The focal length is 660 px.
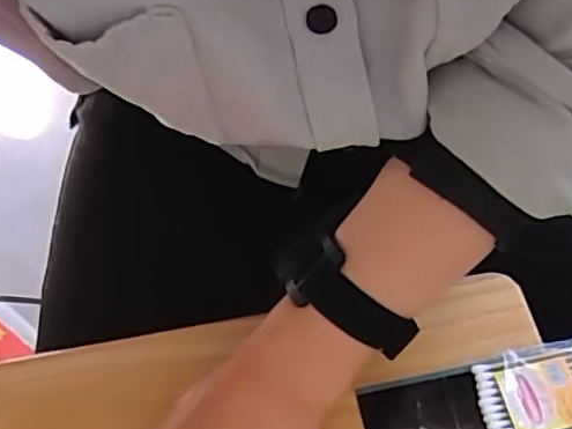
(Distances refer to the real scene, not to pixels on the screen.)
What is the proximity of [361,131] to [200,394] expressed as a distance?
158mm

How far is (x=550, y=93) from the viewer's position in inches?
10.70

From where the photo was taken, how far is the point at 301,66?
280 millimetres

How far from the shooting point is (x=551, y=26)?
259 mm

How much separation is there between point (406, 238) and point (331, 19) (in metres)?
0.12

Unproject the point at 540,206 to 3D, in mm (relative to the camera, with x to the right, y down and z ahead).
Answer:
(114, -4, 289)

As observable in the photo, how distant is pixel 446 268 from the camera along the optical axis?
12.68 inches

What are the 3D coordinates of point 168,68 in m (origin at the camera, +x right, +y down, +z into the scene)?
(-0.042, -0.052, 0.246)

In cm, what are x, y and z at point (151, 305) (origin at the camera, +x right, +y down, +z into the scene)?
(-9.8, 6.7, 49.7)

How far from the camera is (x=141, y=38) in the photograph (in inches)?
9.09

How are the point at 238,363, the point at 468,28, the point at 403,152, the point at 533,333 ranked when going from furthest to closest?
the point at 533,333, the point at 238,363, the point at 403,152, the point at 468,28

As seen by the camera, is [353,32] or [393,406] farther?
[393,406]

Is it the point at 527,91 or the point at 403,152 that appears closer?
the point at 527,91

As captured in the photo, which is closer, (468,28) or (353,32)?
(468,28)

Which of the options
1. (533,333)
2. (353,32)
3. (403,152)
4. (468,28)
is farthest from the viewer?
(533,333)

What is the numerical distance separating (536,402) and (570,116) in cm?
16.6

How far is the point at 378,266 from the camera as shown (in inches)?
13.12

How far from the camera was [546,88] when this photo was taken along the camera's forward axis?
271 mm

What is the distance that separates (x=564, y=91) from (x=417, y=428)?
0.634ft

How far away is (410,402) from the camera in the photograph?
0.36 metres

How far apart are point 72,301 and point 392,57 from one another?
310 millimetres

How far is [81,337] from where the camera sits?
0.48 m

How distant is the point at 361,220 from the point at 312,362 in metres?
0.07
